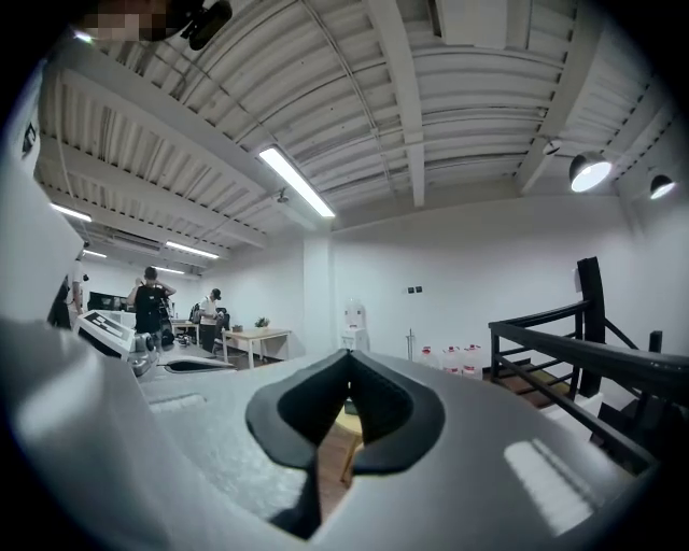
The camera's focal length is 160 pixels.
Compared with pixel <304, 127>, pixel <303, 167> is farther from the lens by 1.7 ft.
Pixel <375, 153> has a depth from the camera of 4.1 ft.
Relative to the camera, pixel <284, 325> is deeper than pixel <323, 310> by 1.6 ft.
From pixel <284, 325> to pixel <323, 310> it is 3.4 ft.
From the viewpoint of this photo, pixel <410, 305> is 7.1 ft away.
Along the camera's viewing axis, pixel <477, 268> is 6.1 ft out.
